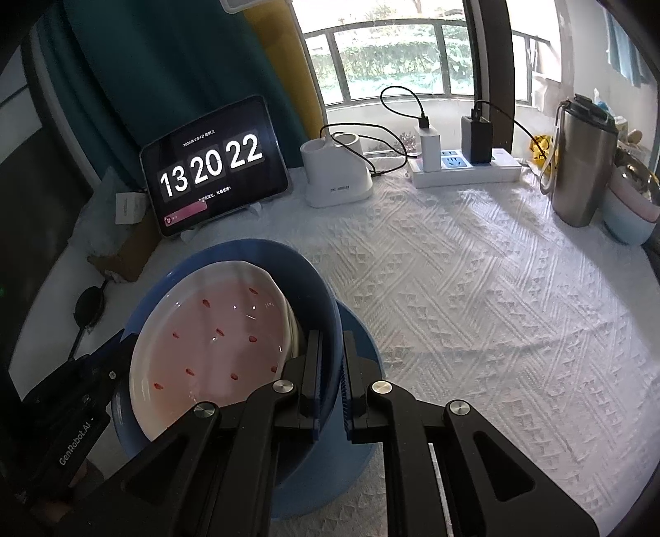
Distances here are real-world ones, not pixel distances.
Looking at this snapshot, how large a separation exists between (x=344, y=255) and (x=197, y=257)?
0.513ft

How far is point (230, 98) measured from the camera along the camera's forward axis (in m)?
0.319

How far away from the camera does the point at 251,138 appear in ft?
1.115

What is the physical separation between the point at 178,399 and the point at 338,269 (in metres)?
0.194

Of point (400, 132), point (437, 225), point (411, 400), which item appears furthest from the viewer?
point (400, 132)

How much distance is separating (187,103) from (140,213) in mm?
204

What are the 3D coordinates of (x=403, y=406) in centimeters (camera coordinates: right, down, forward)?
(2.3, 4.1, 6.7)

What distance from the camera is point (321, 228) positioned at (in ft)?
1.031

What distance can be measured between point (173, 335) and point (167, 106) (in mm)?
399

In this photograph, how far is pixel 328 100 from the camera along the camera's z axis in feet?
5.021

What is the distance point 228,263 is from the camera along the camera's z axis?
5.96 inches

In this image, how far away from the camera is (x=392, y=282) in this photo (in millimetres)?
239

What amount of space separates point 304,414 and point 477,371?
15.9 cm

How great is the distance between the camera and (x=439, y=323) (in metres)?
0.199

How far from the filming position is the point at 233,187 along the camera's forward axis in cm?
36.1

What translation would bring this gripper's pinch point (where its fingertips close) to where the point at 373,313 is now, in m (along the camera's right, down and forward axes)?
(0.041, 0.003, 0.093)

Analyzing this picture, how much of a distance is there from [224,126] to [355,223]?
25.9 centimetres

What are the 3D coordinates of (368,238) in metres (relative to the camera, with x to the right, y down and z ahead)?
(0.048, -0.036, 0.285)

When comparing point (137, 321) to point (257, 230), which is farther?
point (257, 230)

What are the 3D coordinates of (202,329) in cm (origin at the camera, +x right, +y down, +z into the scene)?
(-8.8, 4.2, 16.1)

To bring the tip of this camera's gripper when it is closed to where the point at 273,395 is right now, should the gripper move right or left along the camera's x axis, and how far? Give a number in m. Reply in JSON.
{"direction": "left", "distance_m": 0.018}

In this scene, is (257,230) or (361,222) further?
(257,230)

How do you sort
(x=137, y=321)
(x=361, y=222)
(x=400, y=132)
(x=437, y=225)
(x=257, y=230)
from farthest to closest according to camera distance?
1. (x=400, y=132)
2. (x=257, y=230)
3. (x=361, y=222)
4. (x=437, y=225)
5. (x=137, y=321)

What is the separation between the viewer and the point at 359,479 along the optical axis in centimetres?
13.3

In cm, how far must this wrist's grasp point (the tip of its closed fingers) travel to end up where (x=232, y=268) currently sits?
7.4

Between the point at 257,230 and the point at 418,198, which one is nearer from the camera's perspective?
the point at 418,198

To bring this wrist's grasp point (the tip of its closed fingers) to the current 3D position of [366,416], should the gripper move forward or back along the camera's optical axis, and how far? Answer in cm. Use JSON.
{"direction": "back", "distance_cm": 6.0}
